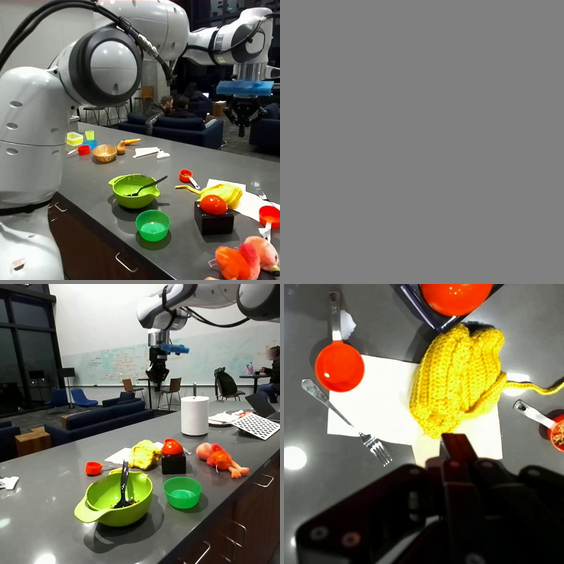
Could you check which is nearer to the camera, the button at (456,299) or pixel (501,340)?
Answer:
The button at (456,299)
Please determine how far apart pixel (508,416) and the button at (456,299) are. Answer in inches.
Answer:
About 10.0 inches
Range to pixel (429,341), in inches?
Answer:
About 17.9 inches
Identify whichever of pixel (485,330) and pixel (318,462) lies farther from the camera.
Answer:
Pixel (318,462)
